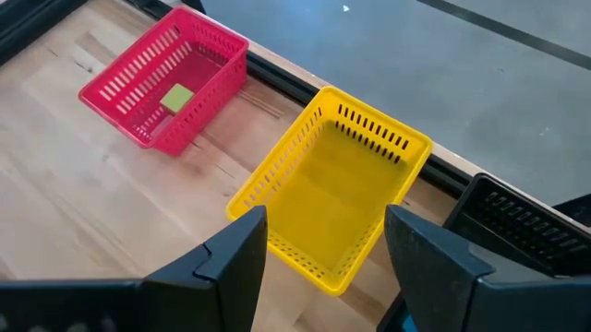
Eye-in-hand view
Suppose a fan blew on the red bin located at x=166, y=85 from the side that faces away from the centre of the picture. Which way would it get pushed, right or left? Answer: right
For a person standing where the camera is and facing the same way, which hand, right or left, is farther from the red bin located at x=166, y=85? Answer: right
